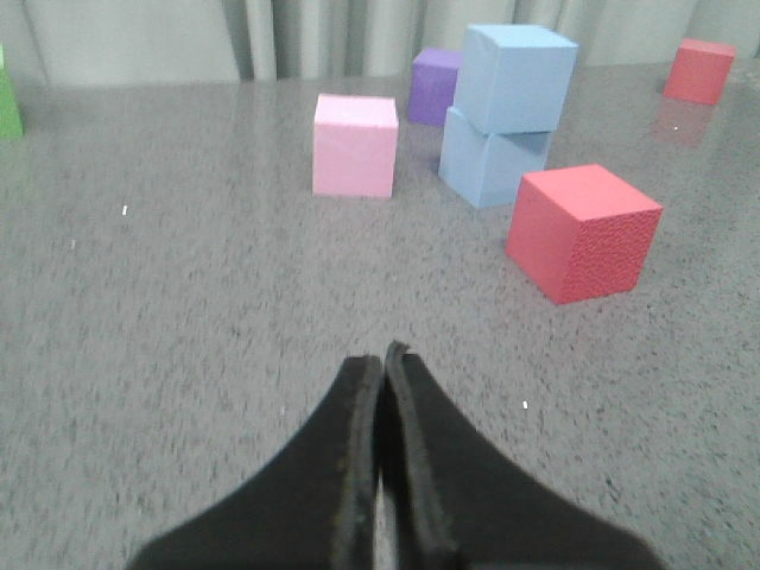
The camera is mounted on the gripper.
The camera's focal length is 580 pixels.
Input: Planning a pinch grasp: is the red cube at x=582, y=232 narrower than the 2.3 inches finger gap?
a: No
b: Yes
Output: a: No
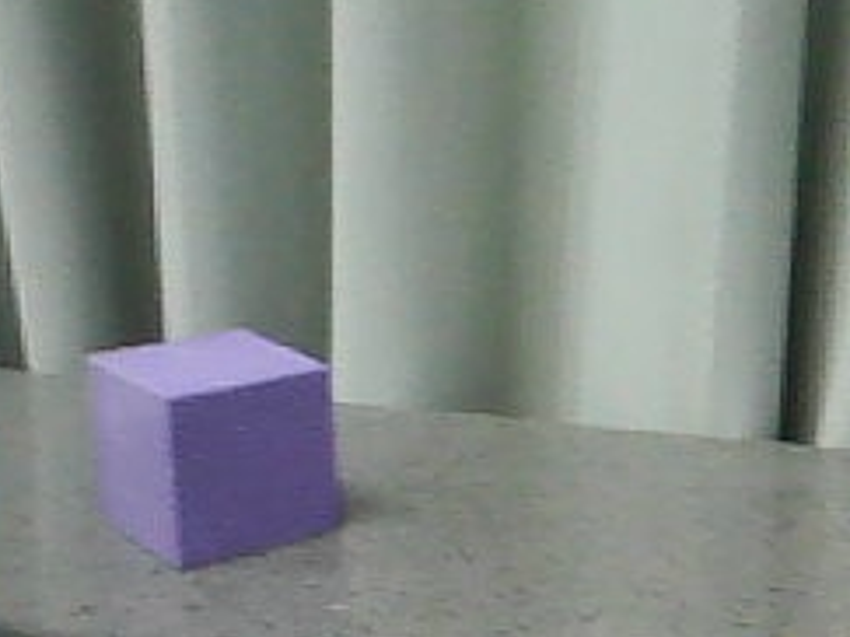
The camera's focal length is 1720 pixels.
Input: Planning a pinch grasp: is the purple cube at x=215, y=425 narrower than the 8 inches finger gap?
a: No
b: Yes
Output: b: Yes
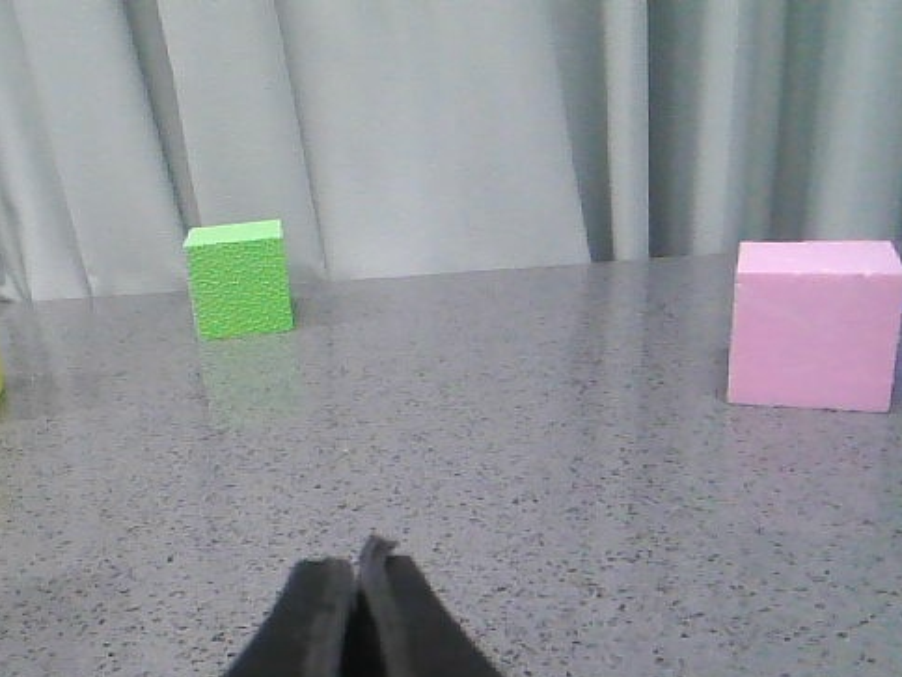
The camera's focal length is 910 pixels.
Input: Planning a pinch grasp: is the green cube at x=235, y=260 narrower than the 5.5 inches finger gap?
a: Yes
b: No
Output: a: Yes
